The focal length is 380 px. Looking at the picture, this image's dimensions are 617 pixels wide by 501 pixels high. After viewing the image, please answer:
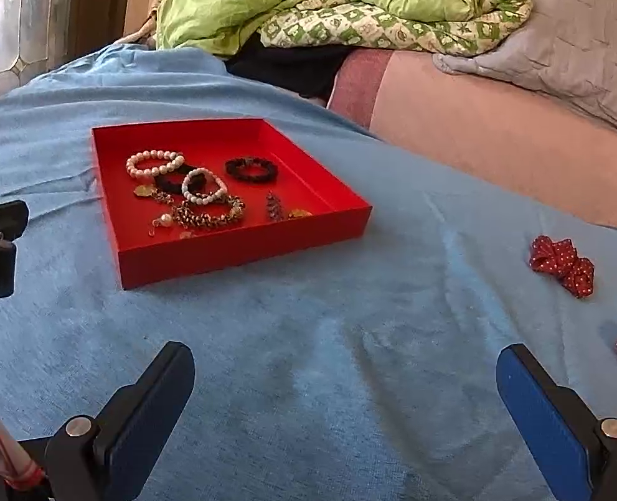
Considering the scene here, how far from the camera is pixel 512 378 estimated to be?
3.71 inches

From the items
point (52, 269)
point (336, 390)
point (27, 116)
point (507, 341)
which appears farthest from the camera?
point (27, 116)

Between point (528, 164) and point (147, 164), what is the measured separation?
0.62 meters

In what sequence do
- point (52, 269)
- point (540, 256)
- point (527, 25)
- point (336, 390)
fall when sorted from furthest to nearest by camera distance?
point (527, 25) > point (540, 256) > point (52, 269) > point (336, 390)

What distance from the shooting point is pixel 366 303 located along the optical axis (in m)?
0.30

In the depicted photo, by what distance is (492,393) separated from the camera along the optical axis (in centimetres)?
23.8

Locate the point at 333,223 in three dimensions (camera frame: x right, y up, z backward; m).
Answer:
(0.022, 0.025, -0.344)

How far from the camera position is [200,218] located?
32.7 centimetres

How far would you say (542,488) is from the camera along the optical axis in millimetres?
171

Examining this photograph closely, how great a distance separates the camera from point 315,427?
19.6 centimetres

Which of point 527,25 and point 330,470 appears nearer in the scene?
point 330,470

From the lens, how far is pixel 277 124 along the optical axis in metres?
0.59

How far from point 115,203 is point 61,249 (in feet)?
0.26

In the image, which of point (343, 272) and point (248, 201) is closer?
point (343, 272)

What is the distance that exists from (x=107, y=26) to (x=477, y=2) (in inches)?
43.92

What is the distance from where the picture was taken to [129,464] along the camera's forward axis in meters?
0.07

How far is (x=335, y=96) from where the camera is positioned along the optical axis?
2.377 feet

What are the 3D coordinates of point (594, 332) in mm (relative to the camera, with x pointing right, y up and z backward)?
(295, -90, -310)

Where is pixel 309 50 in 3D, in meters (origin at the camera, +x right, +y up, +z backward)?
(-0.006, 0.408, -0.706)

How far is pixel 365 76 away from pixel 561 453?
0.72 m

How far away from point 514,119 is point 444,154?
0.491 feet

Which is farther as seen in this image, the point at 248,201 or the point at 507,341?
the point at 248,201

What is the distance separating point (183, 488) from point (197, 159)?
36.5cm
